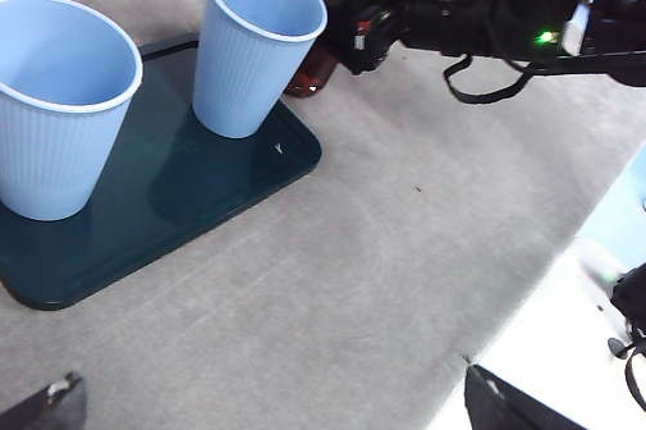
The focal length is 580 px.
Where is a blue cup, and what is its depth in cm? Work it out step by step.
Pixel: (265, 15)
Edges: (200, 42), (304, 54)
Size in the image = sqrt((304 - 200)^2 + (54 - 42)^2) = 105 px
Physical size ≈ 7.1 cm
Depth = focal length * physical size / size in the image = 580 * 7.1 / 105 = 39.2 cm
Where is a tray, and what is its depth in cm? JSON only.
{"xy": [174, 178], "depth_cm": 41.0}
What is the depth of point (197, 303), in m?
0.367
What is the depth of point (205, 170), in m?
0.425
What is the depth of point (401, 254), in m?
0.459
